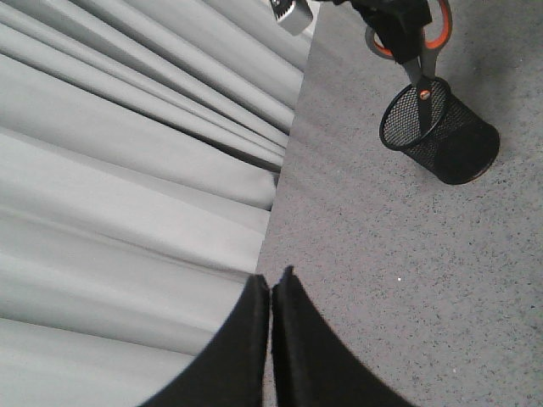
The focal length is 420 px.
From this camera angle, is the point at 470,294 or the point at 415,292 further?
the point at 415,292

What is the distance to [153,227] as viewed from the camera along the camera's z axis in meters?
0.68

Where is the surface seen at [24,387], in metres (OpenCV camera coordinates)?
(-0.305, 0.246, 0.518)

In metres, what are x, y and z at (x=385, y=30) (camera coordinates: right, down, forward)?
(0.100, -0.138, 0.371)

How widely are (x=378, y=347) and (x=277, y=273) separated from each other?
0.25 metres

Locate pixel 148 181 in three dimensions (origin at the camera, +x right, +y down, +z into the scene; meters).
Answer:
(-0.201, -0.008, 0.682)

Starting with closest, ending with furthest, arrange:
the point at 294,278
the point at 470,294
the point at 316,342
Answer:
the point at 316,342 → the point at 294,278 → the point at 470,294

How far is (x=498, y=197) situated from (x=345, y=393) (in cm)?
43.1

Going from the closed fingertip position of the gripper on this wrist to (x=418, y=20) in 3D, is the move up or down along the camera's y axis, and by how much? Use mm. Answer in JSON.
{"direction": "up", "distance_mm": 172}

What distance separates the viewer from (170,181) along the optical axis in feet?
2.35

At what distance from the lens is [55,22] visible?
684 mm

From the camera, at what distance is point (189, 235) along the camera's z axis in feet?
2.33

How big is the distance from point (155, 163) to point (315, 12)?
1.997 feet

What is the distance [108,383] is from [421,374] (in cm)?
40.8

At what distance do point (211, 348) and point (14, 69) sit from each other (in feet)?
2.27

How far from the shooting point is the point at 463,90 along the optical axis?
0.54 m

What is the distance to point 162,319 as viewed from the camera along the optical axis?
25.68 inches

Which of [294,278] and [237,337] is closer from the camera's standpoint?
[237,337]

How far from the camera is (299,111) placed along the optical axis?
908 mm

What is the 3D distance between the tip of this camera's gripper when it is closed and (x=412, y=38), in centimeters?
32.4

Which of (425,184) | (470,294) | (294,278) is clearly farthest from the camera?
(425,184)

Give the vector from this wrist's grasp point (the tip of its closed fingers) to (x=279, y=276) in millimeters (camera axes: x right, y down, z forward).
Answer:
(13, 116, 576)

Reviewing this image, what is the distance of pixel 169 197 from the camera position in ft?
2.27

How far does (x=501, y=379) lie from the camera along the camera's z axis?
0.35 meters

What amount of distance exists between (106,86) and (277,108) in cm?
36.1

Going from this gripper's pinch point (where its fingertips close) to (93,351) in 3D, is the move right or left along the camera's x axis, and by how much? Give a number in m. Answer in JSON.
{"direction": "left", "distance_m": 0.243}

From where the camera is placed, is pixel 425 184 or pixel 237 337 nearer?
pixel 237 337
